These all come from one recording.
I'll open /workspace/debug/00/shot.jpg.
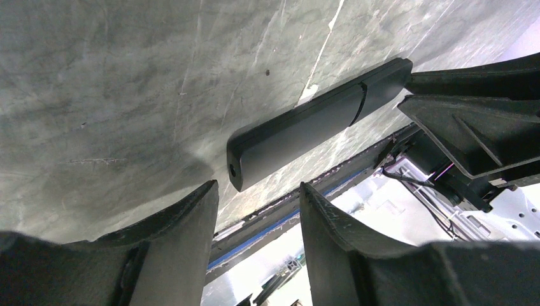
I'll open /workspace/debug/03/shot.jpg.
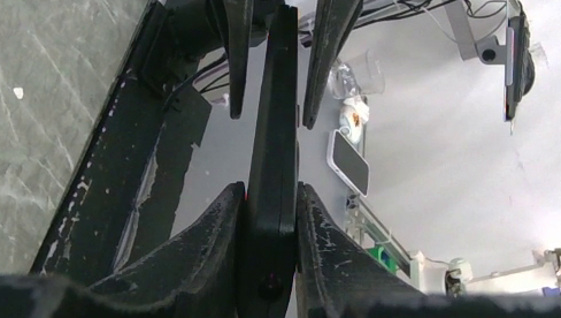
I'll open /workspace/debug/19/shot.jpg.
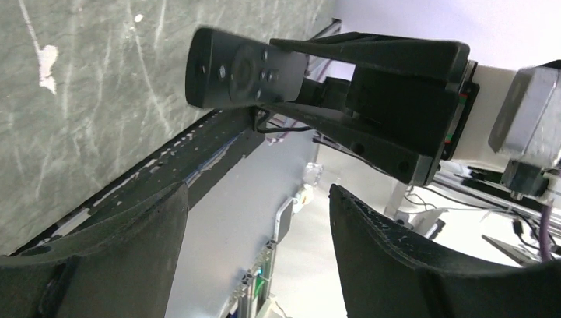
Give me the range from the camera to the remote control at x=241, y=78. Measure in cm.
18.3 centimetres
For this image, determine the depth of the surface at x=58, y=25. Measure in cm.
21.2 centimetres
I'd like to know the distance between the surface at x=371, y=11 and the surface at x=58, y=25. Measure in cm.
64.5 centimetres
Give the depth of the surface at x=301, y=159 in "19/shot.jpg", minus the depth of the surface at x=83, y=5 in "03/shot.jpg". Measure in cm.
40.2 centimetres
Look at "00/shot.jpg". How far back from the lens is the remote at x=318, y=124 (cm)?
16.5 centimetres
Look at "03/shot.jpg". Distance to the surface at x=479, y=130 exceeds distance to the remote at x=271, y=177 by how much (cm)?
129.2 centimetres
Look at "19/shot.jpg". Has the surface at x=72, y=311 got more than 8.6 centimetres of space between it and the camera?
no
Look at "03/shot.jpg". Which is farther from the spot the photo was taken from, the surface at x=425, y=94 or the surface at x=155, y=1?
the surface at x=425, y=94
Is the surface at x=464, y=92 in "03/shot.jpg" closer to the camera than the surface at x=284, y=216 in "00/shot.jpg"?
no
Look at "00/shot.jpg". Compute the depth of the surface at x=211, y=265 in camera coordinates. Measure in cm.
27.4 centimetres
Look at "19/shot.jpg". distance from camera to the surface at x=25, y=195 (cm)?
23.6 centimetres
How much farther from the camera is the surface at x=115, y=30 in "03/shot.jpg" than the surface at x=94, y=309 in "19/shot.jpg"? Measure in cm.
44.9 centimetres
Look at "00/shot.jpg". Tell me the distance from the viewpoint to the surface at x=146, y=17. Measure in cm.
7.2 centimetres
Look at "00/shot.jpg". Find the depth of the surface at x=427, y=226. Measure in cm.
82.7 centimetres
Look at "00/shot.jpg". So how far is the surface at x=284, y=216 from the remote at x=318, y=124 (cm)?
18.8 centimetres
